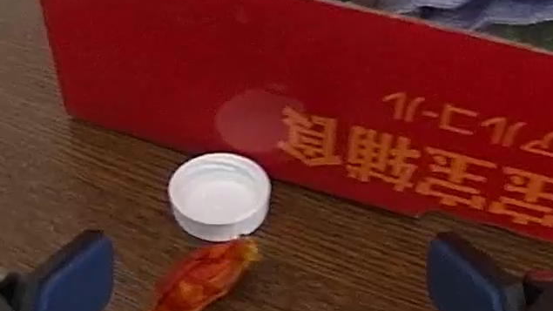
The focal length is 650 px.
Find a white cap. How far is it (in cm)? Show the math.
Pixel: (220, 192)
Edge pixels: (169, 197), (269, 197)
Apparent size = 269 - 169 = 100 px
Real size ≈ 3.0 cm
Depth = focal length × real size / apparent size = 650 × 3.0 / 100 = 19.5 cm
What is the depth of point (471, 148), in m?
0.168
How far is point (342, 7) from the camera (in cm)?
15.7
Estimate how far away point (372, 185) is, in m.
0.191
